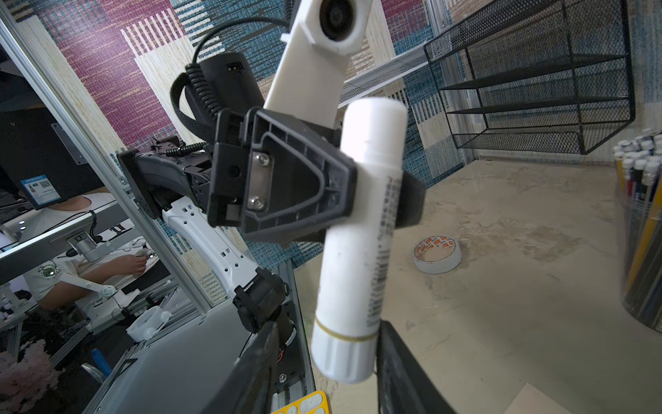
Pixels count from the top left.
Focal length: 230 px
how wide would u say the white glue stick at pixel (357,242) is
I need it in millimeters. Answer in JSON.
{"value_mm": 23}
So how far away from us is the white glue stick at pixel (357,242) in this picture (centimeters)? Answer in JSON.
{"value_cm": 7.9}
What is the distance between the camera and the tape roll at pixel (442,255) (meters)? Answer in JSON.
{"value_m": 0.484}
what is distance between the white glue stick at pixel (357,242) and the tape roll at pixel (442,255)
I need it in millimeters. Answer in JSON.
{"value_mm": 474}
